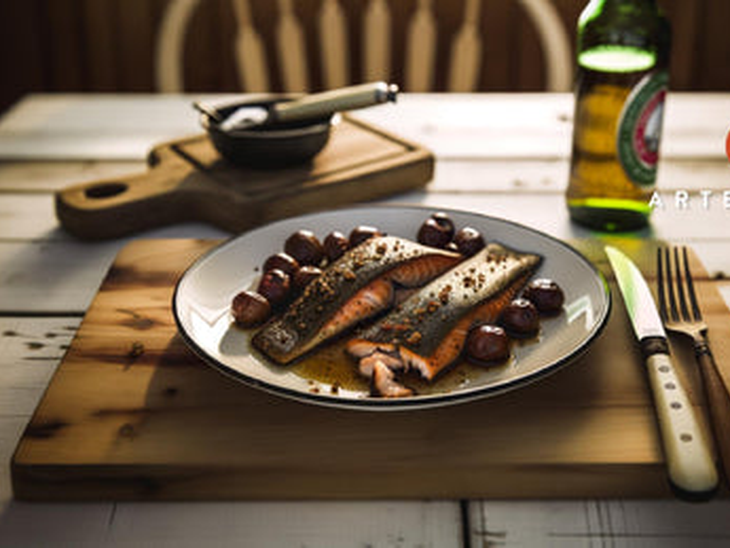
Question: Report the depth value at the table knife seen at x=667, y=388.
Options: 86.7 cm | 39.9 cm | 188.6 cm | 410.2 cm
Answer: 86.7 cm

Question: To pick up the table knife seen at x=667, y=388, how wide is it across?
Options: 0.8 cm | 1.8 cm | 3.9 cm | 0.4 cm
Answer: 1.8 cm

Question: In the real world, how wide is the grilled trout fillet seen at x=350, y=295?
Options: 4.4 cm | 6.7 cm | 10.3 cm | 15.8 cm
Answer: 4.4 cm

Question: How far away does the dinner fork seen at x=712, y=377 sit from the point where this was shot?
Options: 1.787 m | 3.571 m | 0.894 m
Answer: 0.894 m

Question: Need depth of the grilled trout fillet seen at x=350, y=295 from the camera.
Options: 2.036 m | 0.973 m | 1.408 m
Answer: 0.973 m

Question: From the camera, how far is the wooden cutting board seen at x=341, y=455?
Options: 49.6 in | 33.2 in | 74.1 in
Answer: 33.2 in

